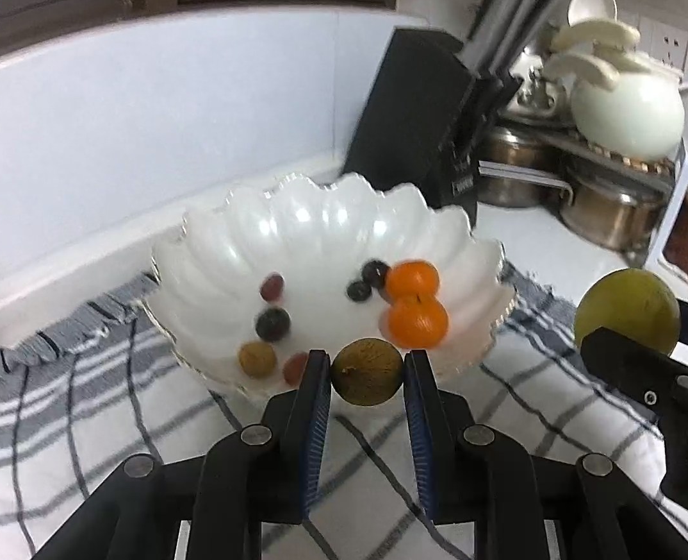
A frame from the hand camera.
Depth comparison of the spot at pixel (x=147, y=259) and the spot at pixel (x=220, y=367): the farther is the spot at pixel (x=147, y=259).
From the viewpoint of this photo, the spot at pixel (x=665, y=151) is 13.2 inches away.
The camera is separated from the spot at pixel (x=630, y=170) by 13.9 inches.
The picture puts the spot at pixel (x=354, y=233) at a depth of 15.9 inches.
